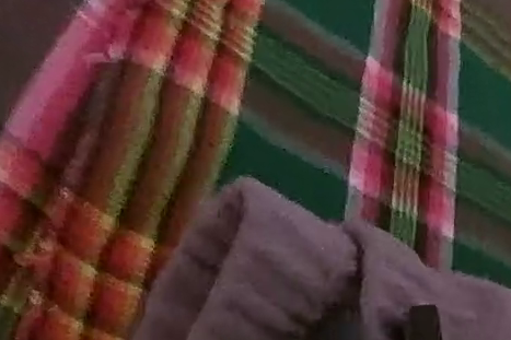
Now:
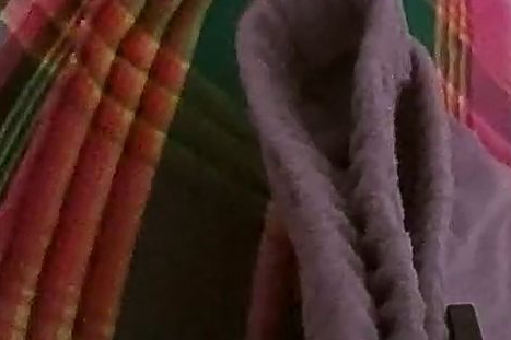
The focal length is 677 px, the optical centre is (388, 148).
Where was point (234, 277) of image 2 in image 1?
out of view
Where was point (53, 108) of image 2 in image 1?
out of view
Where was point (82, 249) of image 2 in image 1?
out of view
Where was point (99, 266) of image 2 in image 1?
out of view
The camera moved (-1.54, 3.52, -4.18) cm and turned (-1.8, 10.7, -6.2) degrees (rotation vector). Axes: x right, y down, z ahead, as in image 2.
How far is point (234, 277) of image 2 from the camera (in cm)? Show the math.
Same point in image 1: out of view, so can't triangulate
Depth ≈ 16.3 cm
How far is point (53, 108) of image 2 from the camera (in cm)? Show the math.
Same point in image 1: out of view, so can't triangulate
Depth ≈ 13.2 cm
